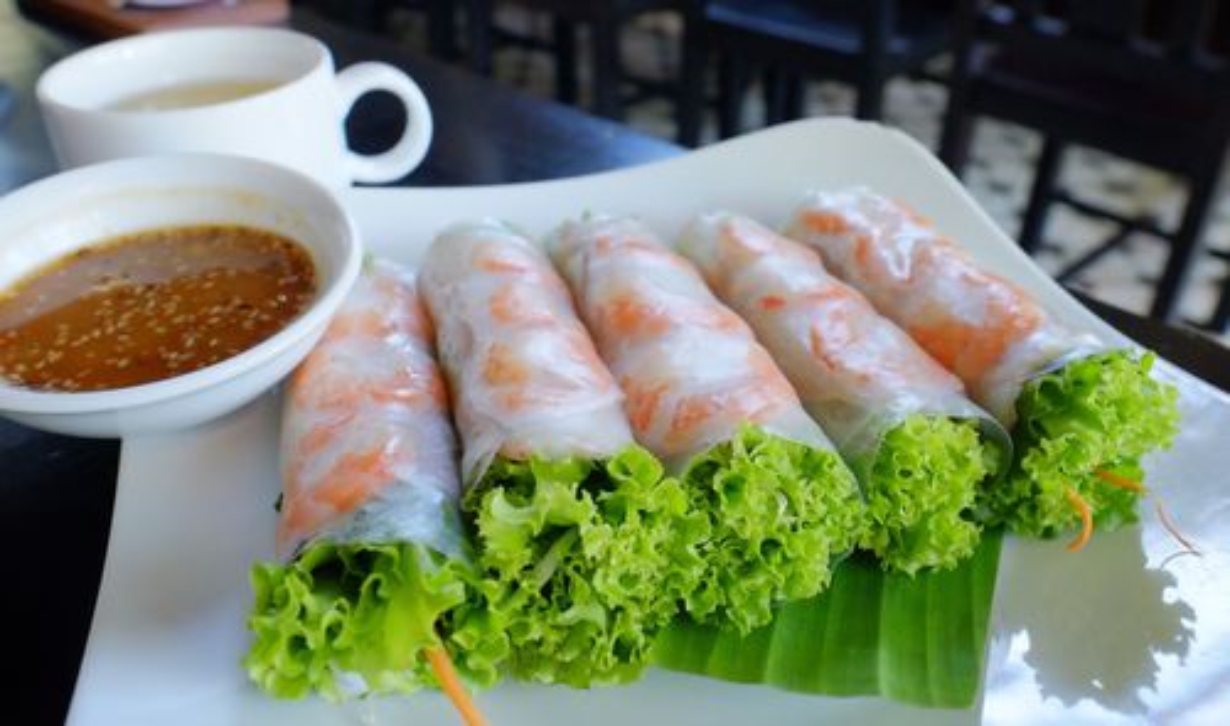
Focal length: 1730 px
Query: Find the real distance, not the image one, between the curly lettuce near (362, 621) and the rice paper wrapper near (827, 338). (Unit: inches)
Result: 6.1
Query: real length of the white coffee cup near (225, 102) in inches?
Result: 4.6
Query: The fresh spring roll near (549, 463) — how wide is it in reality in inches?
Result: 1.5
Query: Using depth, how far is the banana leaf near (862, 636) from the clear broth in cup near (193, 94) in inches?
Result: 11.0
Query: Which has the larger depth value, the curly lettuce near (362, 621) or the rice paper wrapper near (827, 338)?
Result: rice paper wrapper
